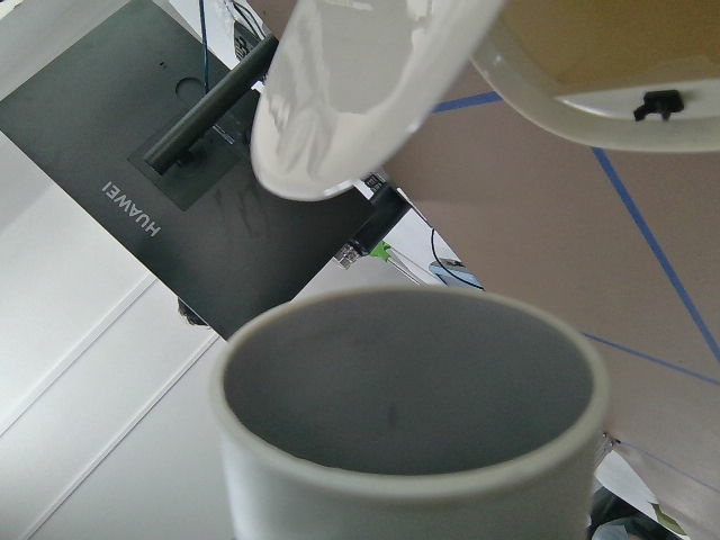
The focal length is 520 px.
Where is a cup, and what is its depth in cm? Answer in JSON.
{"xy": [398, 413], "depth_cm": 15.1}
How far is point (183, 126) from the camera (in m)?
0.730
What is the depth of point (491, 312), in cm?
13.8
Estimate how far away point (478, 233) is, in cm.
71.9
